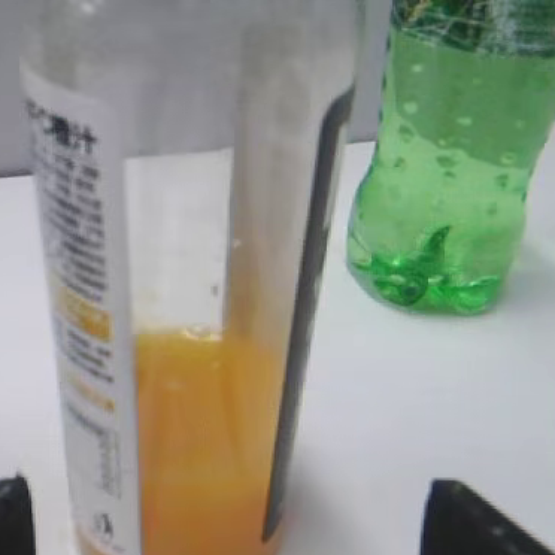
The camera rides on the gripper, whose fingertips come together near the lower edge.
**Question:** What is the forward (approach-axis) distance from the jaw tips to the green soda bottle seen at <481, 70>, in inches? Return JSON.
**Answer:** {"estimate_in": 4.9}

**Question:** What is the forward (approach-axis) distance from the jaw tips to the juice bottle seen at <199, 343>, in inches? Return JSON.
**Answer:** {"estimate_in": 0.5}

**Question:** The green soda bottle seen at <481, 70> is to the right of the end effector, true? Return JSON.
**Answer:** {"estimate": true}

